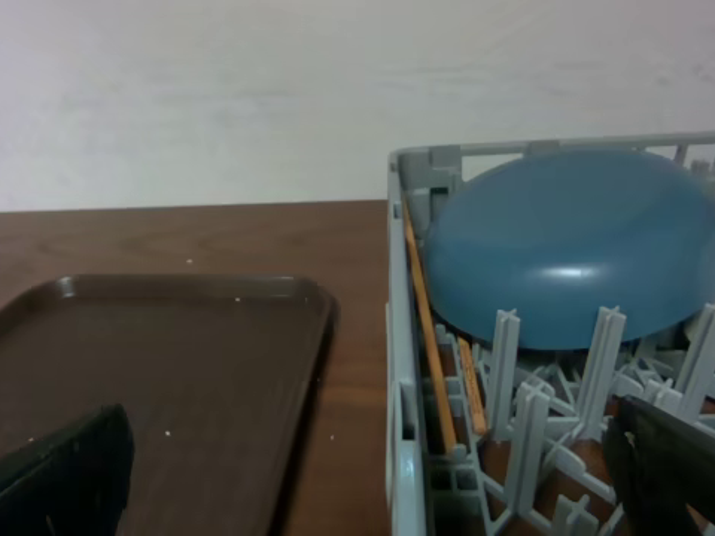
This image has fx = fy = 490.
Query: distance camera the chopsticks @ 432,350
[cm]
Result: 32 centimeters.
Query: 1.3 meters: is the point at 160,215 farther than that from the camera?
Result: No.
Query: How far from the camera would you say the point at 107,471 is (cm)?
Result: 9 centimeters.
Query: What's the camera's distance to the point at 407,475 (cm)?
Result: 16 centimeters.
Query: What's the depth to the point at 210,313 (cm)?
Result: 42 centimeters.
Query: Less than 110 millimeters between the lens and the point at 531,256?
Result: No.
